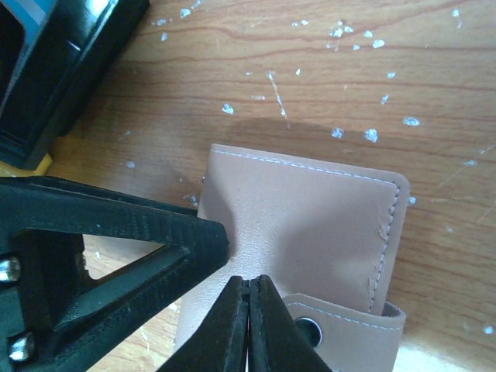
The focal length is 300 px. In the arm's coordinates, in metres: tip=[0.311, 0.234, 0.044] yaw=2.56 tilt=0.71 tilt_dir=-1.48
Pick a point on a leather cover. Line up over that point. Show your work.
Leather cover: at (315, 225)
Spot straight below the gripper: (269, 278)
Gap right in the picture ≈ 0.017 m
Gap up in the picture ≈ 0.020 m
Picture right, in the arm's axes = (cos(yaw), sin(yaw)) = (cos(2.56), sin(2.56)) = (-0.836, 0.549)
Picture up, in the arm's axes = (-sin(yaw), cos(yaw)) = (-0.549, -0.836)
Move = gap right · picture right + gap up · picture up = 0.017 · (-0.836, 0.549) + 0.020 · (-0.549, -0.836) = (-0.025, -0.007) m
New position = tip + move = (0.311, 0.234) + (-0.025, -0.007) = (0.286, 0.227) m
Length of the move = √((-0.025)² + (-0.007)²) = 0.026 m
Lined up to begin with (within 0.02 m)? 0.026 ≥ 0.02, so no
